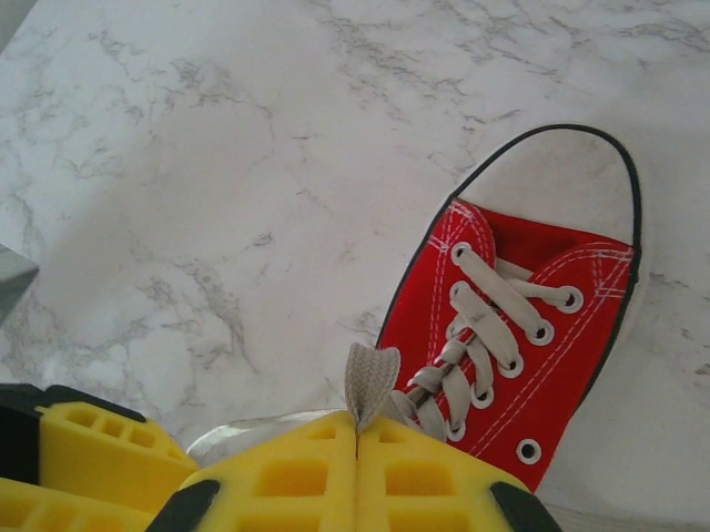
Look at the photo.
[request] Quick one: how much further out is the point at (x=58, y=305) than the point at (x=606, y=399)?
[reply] 142 mm
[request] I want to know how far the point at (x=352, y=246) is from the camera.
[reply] 240 mm
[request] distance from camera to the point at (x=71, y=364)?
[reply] 293 mm
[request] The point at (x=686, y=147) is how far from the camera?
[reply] 192 mm
